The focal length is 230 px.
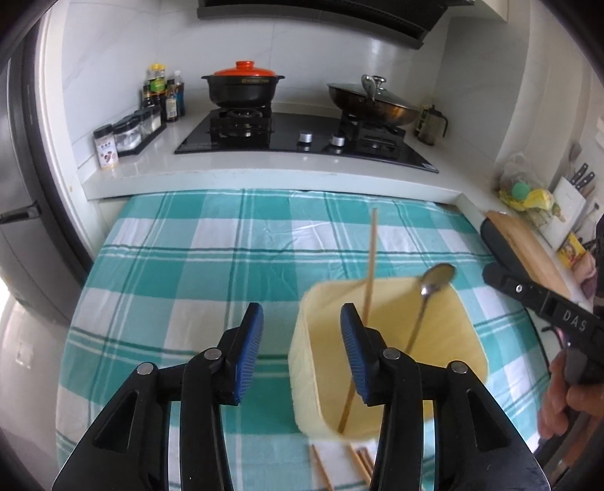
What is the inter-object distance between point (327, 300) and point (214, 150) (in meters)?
0.470

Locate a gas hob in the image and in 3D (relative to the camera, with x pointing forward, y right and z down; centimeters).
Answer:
(302, 132), at (54.8, 0.6, -30.3)

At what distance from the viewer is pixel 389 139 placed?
2.176ft

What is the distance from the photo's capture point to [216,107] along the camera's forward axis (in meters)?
0.801

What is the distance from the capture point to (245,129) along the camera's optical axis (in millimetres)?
591

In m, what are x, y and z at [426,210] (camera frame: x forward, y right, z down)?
(0.526, 0.323, -0.101)

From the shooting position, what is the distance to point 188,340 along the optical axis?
251mm

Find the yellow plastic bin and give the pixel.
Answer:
(321, 382)

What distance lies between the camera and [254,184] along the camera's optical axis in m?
0.471

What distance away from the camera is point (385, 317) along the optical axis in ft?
0.729

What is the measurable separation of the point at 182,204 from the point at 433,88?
1183 mm

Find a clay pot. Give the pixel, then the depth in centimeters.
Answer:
[243, 88], 50.8 centimeters

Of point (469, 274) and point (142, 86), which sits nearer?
point (469, 274)

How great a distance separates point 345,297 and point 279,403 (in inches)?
5.67

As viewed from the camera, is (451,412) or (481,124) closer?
(451,412)

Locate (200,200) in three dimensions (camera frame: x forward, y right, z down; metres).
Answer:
(0.438, -0.202, -0.100)

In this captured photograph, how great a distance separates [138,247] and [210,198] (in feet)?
0.580

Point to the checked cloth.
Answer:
(196,264)

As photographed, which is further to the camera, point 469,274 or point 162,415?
point 469,274

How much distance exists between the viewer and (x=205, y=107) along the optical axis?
2.597ft

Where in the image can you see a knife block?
(571,190)

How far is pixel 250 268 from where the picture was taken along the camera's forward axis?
0.345m
